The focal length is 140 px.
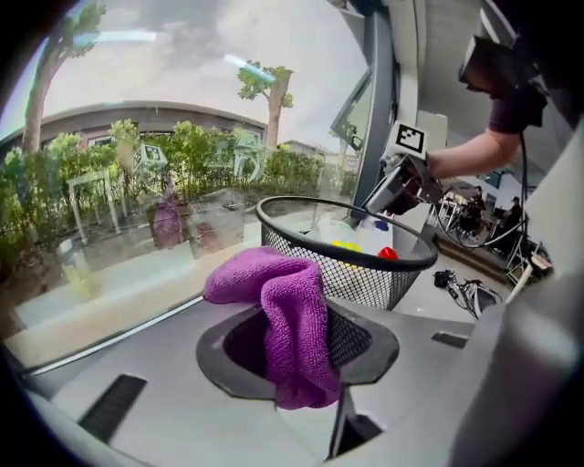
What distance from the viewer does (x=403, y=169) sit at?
18.9 cm

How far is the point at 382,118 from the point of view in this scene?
0.655 m

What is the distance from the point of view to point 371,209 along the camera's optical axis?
0.225m

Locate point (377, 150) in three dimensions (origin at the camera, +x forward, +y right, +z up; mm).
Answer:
(756, 561, 559)

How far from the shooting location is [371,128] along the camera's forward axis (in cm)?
70.9

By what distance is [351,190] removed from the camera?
88.8cm

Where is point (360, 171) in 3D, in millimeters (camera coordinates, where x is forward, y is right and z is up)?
(840, 460, 427)

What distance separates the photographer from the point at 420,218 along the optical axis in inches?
49.21

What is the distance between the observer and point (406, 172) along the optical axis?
191 mm

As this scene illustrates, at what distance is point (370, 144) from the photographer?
2.485ft

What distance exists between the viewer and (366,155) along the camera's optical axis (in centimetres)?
79.6

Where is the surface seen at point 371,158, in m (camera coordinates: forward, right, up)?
(0.790, 0.529, 0.509)
